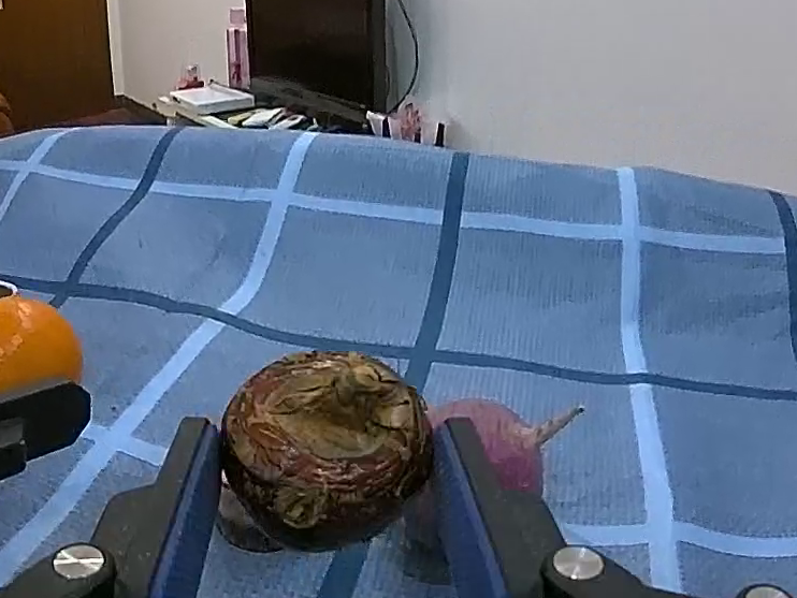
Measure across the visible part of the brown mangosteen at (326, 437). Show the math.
Physical span ≈ 3.7 cm
Edge pixels: (326, 352), (326, 549)
Apparent span = 549 - 352 = 197 px
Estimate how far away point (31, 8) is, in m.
3.814
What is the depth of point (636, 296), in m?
0.327
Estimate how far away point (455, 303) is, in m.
0.342
